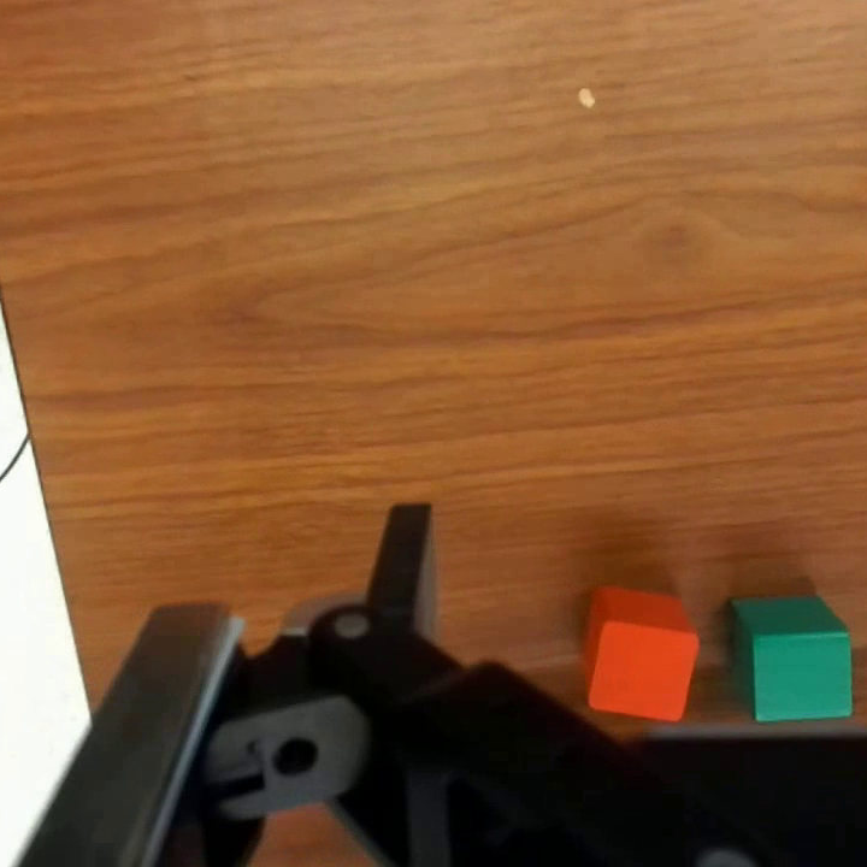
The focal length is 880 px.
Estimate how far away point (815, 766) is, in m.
0.092
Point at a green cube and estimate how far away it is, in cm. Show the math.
Pixel: (802, 676)
Endpoints: (730, 661), (852, 656)
Size in the image = sqrt((852 - 730)**2 + (661 - 656)**2) = 122 px
Actual size ~ 3.7 cm
Depth = focal length * actual size / size in the image = 880 * 3.7 / 122 = 26.7 cm
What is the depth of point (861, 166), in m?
0.270
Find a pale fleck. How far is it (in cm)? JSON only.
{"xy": [585, 98], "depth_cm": 26.7}
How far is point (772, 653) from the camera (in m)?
0.266
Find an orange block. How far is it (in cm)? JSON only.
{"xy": [643, 670], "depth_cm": 26.5}
